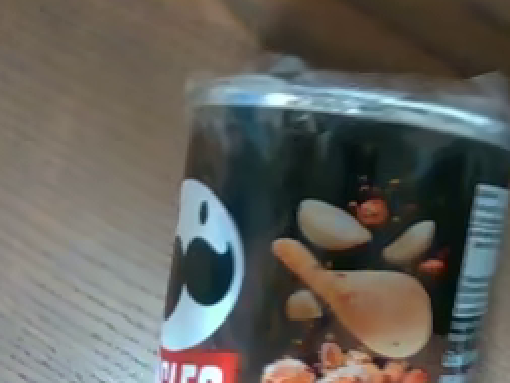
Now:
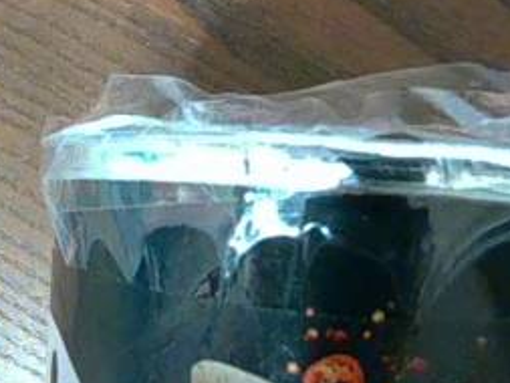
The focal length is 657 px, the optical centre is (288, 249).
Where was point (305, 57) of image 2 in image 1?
[315, 43]
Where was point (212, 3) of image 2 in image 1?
[251, 10]
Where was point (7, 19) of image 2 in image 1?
[116, 30]
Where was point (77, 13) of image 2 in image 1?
[162, 23]
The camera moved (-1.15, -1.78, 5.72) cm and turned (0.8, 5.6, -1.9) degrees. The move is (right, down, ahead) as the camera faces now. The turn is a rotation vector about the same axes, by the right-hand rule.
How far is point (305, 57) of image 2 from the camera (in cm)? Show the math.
Same point in image 1: (315, 43)
Lens distortion: small
Corrected for the turn = (315, 43) rotated by (-0.8, -5.6, 1.9) degrees = (257, 53)
Parallax in x = 257 - 305 = -48 px
Pixels from centre = 257 - 288 = -31 px
Depth = (focal length * move right - pixels from centre * move ahead) / parallax = (657 * (-1.15) - (-31) * 5.72) / (-48) = (-755.55 - (-177.32)) / (-48) = -578.23 / (-48) = 12.0 cm
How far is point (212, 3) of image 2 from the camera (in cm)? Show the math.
Same point in image 1: (251, 10)
Lens distortion: small
Corrected for the turn = (251, 10) rotated by (-0.8, -5.6, 1.9) degrees = (194, 16)
Parallax in x = 194 - 212 = -18 px
Pixels from centre = 194 - 288 = -94 px
Depth = (focal length * move right - pixels from centre * move ahead) / parallax = (657 * (-1.15) - (-94) * 5.72) / (-18) = (-755.55 - (-537.68)) / (-18) = -217.87 / (-18) = 12.1 cm
